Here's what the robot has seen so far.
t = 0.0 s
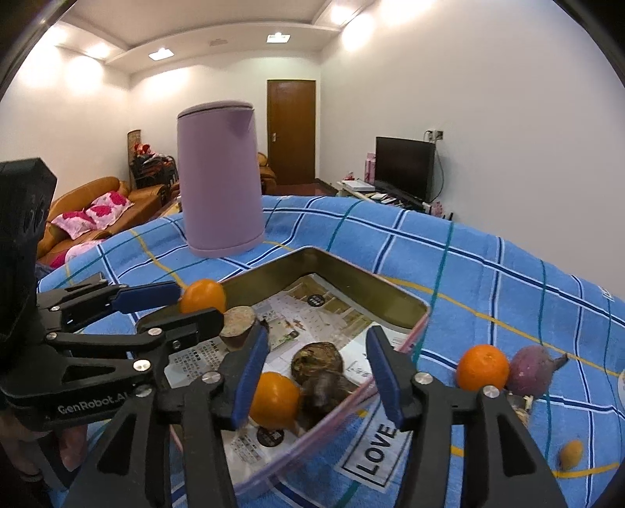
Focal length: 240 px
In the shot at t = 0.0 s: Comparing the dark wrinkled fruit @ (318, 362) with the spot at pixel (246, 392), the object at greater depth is the dark wrinkled fruit @ (318, 362).
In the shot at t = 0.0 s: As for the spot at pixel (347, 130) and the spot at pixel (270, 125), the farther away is the spot at pixel (270, 125).
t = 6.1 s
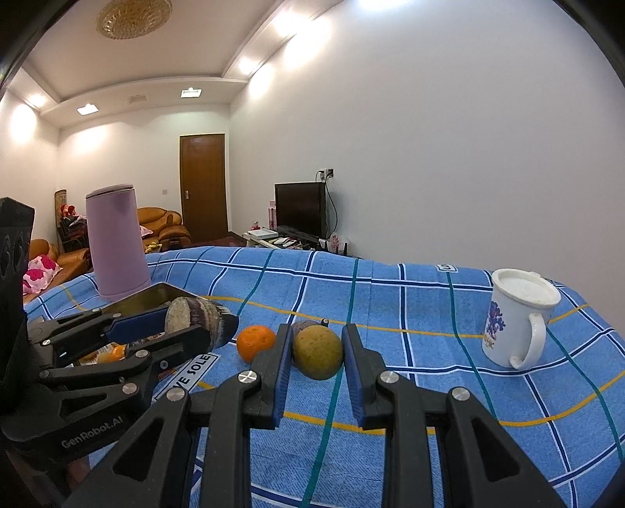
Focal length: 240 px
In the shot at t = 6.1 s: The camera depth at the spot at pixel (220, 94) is 3169 mm.
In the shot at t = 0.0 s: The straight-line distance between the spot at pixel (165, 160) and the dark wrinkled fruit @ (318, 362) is 4152 mm.
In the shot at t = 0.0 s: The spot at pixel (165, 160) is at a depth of 3019 mm.
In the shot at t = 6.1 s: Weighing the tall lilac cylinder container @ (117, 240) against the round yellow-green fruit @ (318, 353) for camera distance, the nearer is the round yellow-green fruit.
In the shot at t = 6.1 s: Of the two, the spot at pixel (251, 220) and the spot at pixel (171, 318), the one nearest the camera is the spot at pixel (171, 318).
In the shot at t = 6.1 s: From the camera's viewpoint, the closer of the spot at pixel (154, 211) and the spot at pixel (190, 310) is the spot at pixel (190, 310).
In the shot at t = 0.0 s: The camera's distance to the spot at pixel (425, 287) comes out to 253 mm.
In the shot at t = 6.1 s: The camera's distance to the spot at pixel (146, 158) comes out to 3117 mm.
